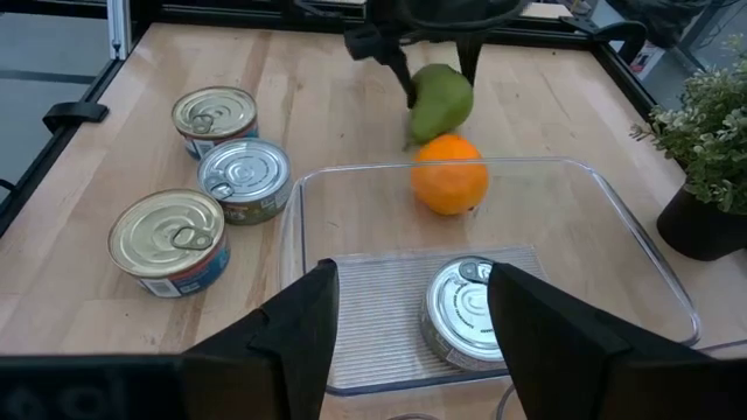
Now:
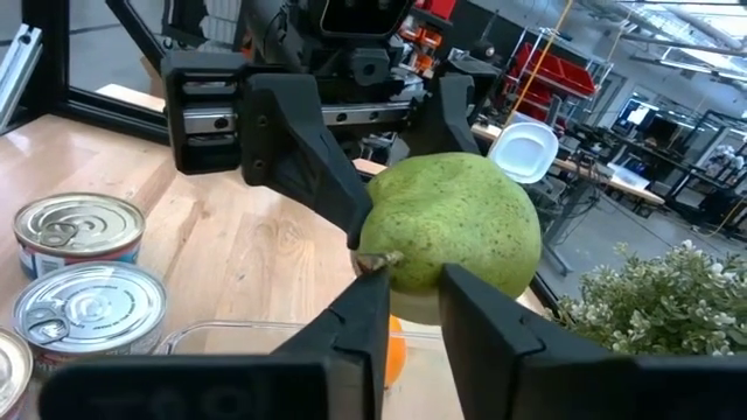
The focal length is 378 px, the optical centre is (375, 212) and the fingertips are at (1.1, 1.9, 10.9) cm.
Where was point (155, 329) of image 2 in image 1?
[287, 182]
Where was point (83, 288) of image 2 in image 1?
[232, 160]
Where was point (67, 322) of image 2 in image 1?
[230, 184]
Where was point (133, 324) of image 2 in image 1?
[272, 180]
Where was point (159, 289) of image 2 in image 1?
[281, 153]
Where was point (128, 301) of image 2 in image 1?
[263, 165]
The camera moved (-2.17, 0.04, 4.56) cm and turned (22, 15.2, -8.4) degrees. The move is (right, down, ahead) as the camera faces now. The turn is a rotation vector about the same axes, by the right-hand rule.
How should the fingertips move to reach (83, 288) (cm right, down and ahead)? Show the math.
In image 1: (232, 160)
Lens distortion: small, but there's too little parallax to triangulate reliably
Depth by eye ~ 26.2 cm
Right of the camera ~ -20.5 cm
Down from the camera ~ 5.4 cm
From the fingertips = (right, down, depth) - fingertips = (-20.5, 5.4, 26.2) - (1.1, 1.9, 10.9) = (-21.6, 3.5, 15.3) cm
Between the fingers? no
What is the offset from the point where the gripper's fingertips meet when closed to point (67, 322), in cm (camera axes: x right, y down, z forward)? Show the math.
In image 1: (230, 184)
Lens distortion: small, but there's too little parallax to triangulate reliably
Depth by eye ~ 23.8 cm
Right of the camera ~ -19.7 cm
Down from the camera ~ 7.0 cm
From the fingertips = (right, down, depth) - fingertips = (-19.7, 7.0, 23.8) - (1.1, 1.9, 10.9) = (-20.8, 5.1, 12.9) cm
Between the fingers? no
